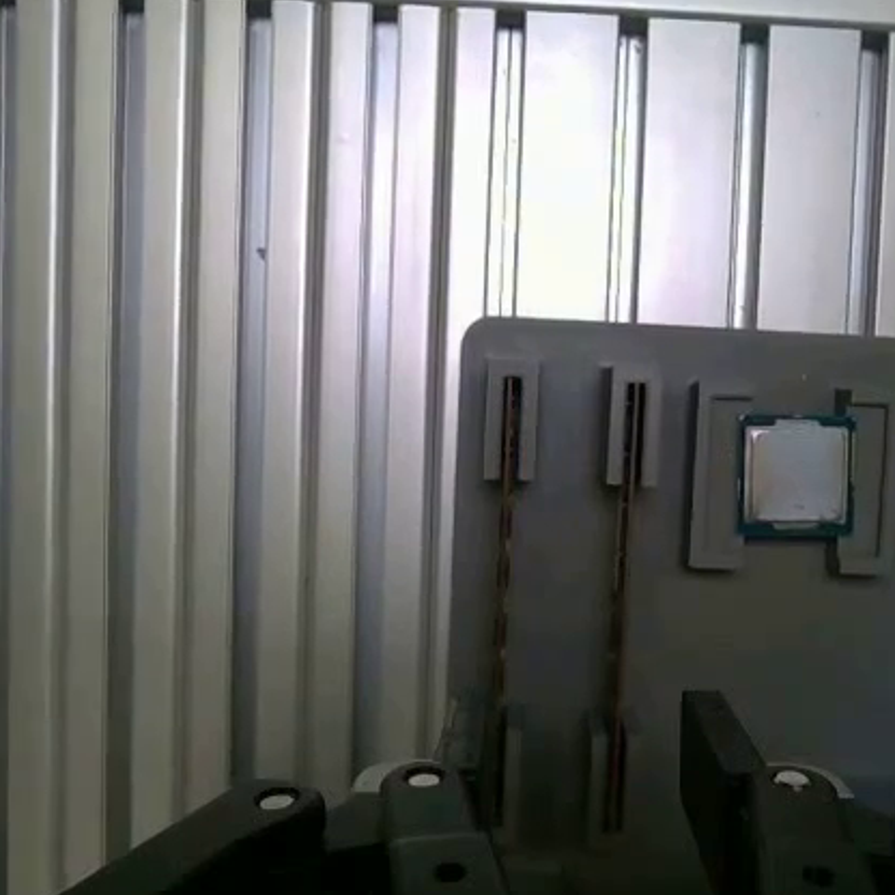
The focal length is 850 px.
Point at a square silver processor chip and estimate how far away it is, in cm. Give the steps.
Position in the image: (797, 459)
Opposite edges: (797, 418), (797, 528)
Size in pixels = 528 - 418 = 110 px
Actual size: about 3.4 cm
Distance from the camera = focal length * actual size / size in pixels = 850 * 3.4 / 110 = 26.3 cm
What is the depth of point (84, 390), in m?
0.274
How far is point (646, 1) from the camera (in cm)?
27.3
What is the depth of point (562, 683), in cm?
27.3
